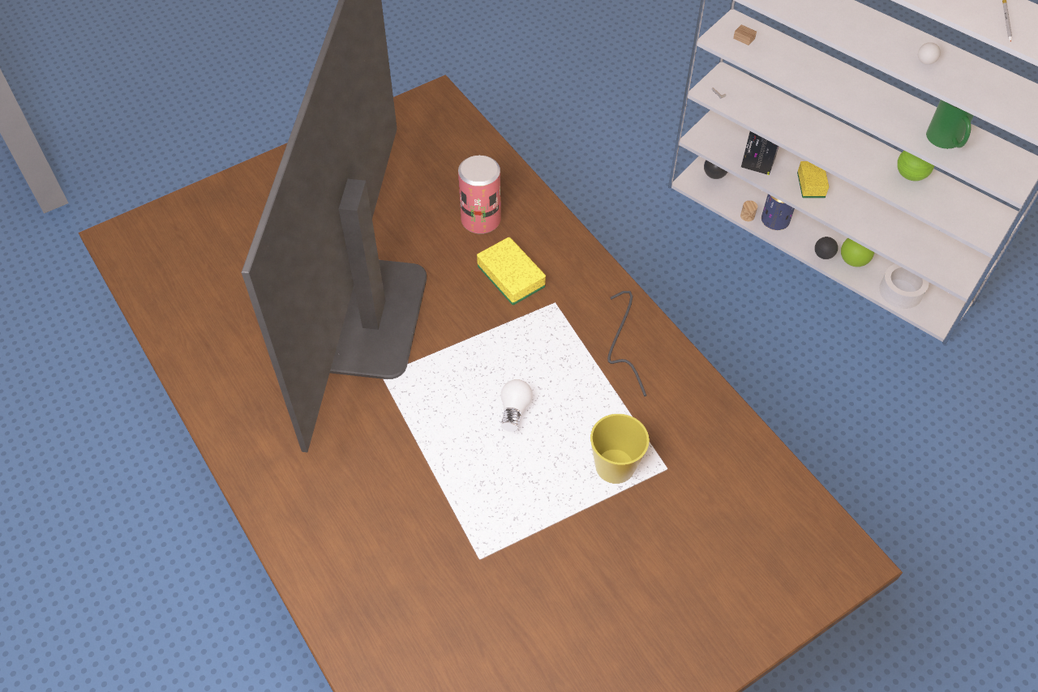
**Question:** what is distance between pixel (401, 277) and the can at (479, 194)
[meters]
**Answer:** About 0.18 m apart.

**Question:** I need to know which is nearer the camera, the monitor at (334, 229) or the can at (479, 194).
**Answer:** The monitor sits closer.

**Question:** What distance separates the monitor at (334, 229) from the cup at (618, 446), in meters?
**Answer:** My estimate is 0.50 m.

**Question:** closest to cam between pixel (724, 223) and the cup at (618, 446)?
**Answer:** The cup at (618, 446), it seems.

**Question:** How far off is pixel (529, 273) from whoever took this picture, in meters?
**Answer:** About 1.66 m.

**Question:** Find the distance between pixel (724, 223) and pixel (409, 322). [meters]
**Answer:** 1.34 m

